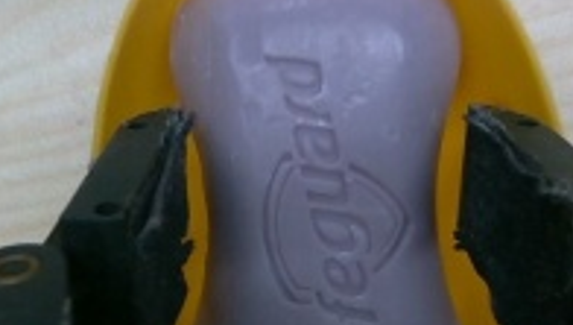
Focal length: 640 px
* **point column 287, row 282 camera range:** 9 centimeters
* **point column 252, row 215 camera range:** 9 centimeters
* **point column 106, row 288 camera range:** 7 centimeters
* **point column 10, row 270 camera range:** 7 centimeters
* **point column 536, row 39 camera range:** 16 centimeters
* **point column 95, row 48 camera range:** 16 centimeters
